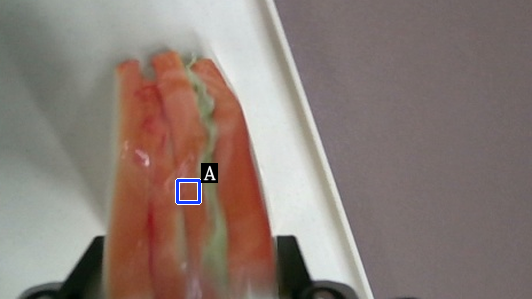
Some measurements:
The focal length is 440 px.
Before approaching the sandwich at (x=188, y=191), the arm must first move 0.2 centimetres to the left and 2.6 centimetres up.
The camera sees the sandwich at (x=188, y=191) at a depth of 14.0 centimetres.
